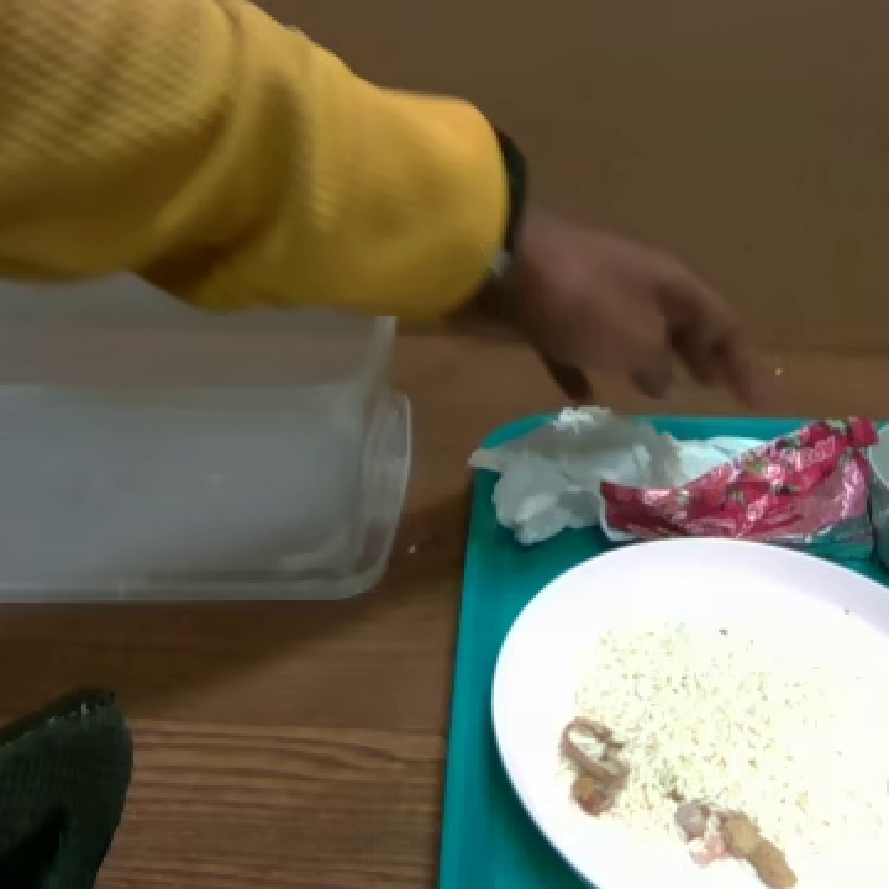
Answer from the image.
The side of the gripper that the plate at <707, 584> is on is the right.
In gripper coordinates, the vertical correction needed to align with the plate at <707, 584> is 13.7cm down.
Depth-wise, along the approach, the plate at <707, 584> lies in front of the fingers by 22.0cm.
